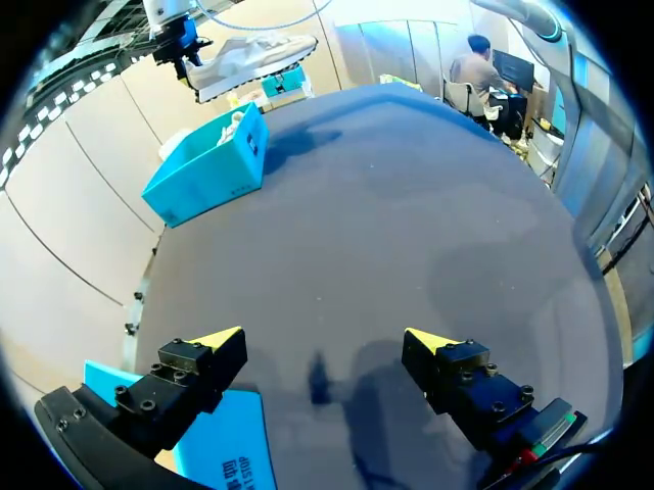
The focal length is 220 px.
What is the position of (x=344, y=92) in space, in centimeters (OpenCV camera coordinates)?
(9.1, -71.7, 78.9)

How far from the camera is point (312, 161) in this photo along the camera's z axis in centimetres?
47.4

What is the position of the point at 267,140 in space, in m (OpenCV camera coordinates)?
(-0.186, -0.355, 0.618)

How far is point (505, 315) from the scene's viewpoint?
0.196 m

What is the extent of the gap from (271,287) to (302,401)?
169mm

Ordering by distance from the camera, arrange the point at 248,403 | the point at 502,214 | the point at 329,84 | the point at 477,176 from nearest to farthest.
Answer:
the point at 248,403
the point at 502,214
the point at 477,176
the point at 329,84

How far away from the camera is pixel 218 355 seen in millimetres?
76

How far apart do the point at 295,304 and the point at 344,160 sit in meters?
0.326

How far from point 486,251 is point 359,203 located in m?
0.224

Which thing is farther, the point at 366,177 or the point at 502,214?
the point at 366,177

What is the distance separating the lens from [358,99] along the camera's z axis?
2.260 ft

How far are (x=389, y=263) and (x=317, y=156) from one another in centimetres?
33.1

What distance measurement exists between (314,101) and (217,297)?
872mm

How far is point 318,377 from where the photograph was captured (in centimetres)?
22.3

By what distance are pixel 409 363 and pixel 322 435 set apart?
180 mm

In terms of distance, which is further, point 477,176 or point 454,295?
point 477,176

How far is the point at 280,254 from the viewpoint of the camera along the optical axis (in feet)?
1.115

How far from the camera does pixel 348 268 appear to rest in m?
0.296

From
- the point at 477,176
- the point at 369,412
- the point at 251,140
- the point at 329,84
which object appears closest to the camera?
the point at 369,412

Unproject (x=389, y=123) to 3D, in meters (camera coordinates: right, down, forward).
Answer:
(0.184, -0.360, 0.516)

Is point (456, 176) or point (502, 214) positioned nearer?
point (502, 214)

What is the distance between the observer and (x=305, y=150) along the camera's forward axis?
0.518 meters

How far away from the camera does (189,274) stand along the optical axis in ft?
1.223
